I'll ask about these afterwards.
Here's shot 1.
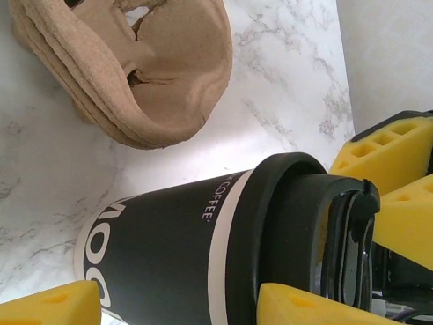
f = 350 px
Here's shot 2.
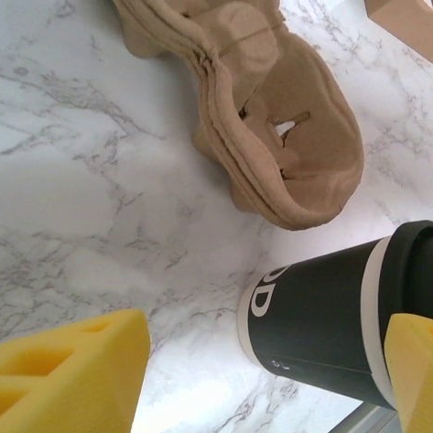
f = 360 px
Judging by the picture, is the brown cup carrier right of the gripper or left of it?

right

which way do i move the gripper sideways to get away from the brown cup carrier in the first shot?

right

